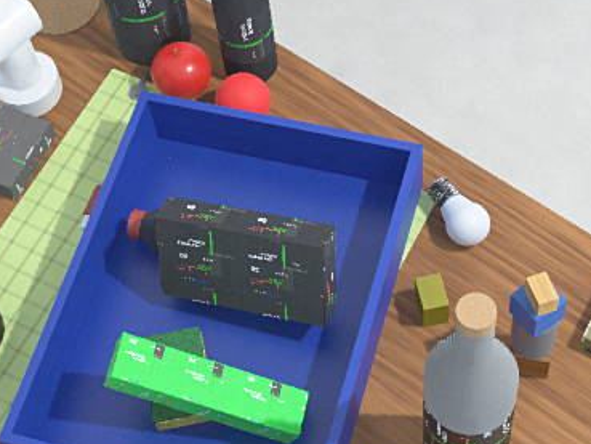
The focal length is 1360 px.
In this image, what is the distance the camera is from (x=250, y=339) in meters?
1.345

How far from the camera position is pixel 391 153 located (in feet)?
4.492

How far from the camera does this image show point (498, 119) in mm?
2291

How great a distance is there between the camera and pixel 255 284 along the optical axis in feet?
4.269

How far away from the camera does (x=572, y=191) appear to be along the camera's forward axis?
221.1 centimetres

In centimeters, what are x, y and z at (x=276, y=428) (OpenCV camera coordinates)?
(-1.8, 18.9, 125.3)

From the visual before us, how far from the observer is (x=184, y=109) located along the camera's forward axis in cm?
140.8

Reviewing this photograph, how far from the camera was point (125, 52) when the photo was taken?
1.523 metres

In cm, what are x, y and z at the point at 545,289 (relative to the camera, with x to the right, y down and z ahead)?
(21.4, 5.8, 118.7)

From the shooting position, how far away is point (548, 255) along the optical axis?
1372mm

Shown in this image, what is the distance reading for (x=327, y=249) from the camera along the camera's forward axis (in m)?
1.263

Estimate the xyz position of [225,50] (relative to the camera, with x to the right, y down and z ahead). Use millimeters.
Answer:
(-76, -185, 1466)
